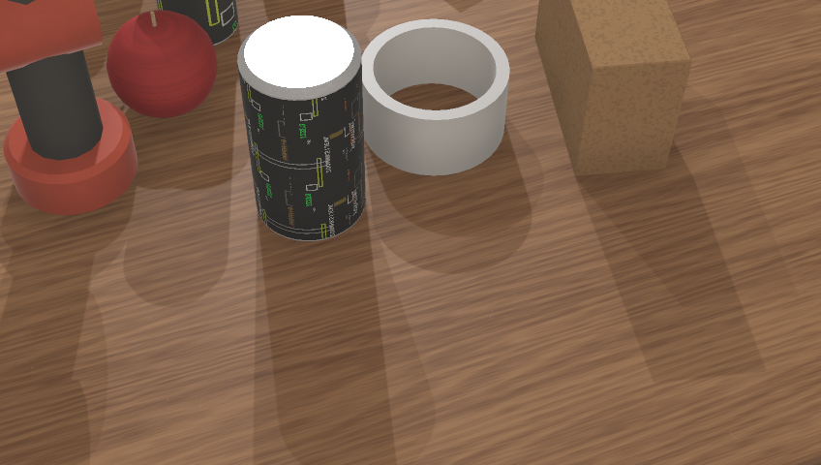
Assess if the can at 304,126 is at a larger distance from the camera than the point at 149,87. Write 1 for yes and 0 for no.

0

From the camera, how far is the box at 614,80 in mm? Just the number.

683

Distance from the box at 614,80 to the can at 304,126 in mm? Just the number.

183

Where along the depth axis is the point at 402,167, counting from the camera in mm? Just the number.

742

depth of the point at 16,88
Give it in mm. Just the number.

662

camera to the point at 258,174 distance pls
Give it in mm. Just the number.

676

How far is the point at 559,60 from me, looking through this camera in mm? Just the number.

757

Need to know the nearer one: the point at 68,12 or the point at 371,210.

point at 68,12

